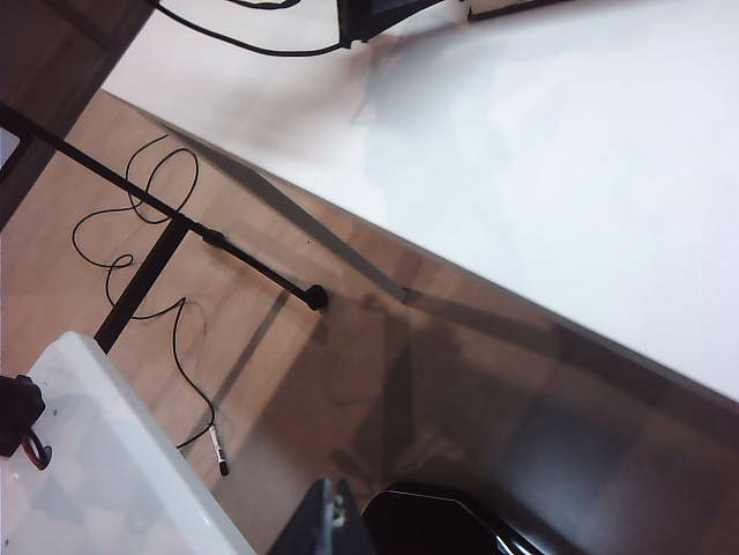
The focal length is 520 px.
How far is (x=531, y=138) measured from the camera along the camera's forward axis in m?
0.332

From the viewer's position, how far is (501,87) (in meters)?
0.359

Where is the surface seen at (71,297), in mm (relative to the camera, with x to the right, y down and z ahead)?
(-1118, 80, 1933)

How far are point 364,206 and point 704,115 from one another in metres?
0.213

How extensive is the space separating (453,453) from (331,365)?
363mm

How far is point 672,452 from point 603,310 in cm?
74.3

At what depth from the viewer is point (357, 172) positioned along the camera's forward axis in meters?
0.397

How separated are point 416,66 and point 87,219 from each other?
205.6 centimetres

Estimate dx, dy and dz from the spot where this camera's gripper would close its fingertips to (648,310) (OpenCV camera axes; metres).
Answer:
(0.144, -0.020, 0.166)

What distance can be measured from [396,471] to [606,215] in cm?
89.9

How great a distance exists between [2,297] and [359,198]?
2392 millimetres

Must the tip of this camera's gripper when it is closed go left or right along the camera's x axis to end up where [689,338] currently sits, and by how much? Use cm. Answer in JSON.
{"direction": "right", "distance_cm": 15.7}

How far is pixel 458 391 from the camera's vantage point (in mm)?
1074

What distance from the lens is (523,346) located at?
1.042 m

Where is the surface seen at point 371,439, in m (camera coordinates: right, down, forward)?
(-0.011, 0.351, 1.127)

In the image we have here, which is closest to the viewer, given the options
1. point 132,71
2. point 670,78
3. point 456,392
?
point 670,78

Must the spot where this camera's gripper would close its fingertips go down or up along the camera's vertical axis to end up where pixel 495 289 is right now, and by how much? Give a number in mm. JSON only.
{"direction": "up", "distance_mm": 29}

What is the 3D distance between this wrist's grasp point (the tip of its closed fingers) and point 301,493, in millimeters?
1165

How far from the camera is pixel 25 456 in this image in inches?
18.91

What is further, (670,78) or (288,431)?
(288,431)

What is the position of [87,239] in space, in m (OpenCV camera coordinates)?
(-1.111, -0.138, 2.030)

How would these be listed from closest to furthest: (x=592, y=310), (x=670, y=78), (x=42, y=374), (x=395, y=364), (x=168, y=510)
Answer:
(x=592, y=310) → (x=670, y=78) → (x=168, y=510) → (x=42, y=374) → (x=395, y=364)

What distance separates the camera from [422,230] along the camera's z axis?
0.347 m

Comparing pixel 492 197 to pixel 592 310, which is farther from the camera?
pixel 492 197

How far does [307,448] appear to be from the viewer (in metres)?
1.197

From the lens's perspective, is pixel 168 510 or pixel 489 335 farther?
pixel 489 335

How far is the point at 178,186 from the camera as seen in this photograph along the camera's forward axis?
185.8 cm
